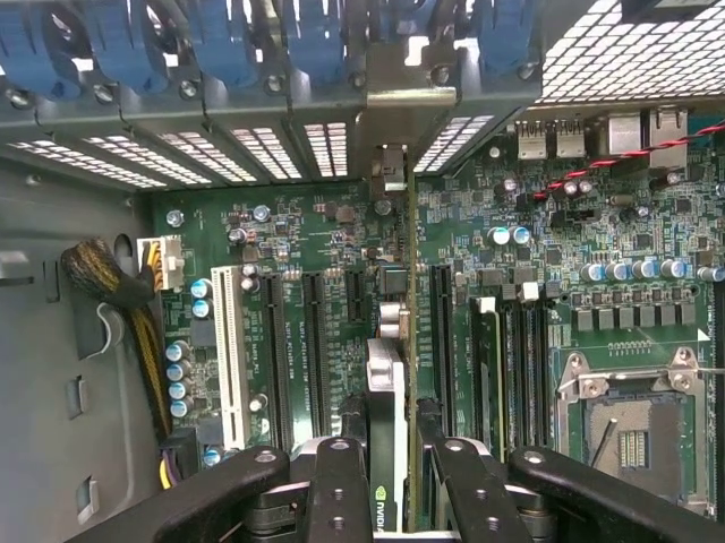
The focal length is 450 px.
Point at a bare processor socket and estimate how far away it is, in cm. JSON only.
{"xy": [629, 436], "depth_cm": 22.5}
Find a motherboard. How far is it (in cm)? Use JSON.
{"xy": [318, 284], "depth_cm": 21.4}
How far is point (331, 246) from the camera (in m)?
0.219
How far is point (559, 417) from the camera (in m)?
0.224
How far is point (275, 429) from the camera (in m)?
0.219
